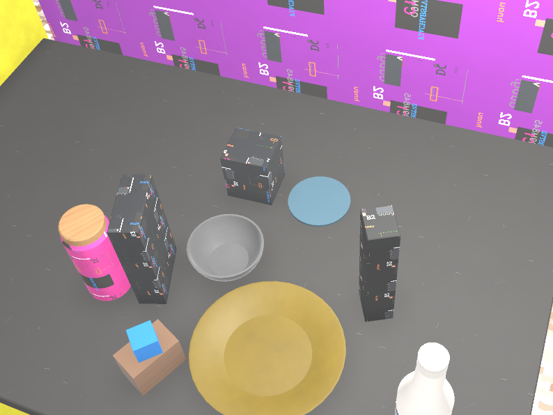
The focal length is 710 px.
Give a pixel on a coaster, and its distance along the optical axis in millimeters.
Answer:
[319,201], 1100 millimeters

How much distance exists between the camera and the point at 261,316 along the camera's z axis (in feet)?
3.225

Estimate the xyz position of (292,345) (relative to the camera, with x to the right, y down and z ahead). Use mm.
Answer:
(22, 186, 951)

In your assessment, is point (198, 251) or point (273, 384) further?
point (198, 251)

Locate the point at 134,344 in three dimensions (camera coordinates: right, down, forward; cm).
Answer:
(-17.7, 17.0, 88.0)

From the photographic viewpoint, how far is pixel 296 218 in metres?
1.086

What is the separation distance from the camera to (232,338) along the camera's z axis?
0.965 meters

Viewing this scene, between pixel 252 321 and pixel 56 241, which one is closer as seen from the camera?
pixel 252 321

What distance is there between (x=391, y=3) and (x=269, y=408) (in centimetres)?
63.4

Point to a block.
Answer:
[153,365]

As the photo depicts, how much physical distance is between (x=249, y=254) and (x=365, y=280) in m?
0.221

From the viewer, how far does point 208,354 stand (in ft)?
3.099

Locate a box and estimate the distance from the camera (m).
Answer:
(253, 165), 1.044 m

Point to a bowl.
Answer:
(226, 247)

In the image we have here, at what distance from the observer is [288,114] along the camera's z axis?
1.230 meters

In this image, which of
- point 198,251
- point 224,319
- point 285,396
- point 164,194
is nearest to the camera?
point 285,396

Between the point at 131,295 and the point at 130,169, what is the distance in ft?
0.810

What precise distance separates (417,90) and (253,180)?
1.142 feet

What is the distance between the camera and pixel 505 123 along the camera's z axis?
1194 millimetres

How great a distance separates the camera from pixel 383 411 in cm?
88.8

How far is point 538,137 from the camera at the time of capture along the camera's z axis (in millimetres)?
1189
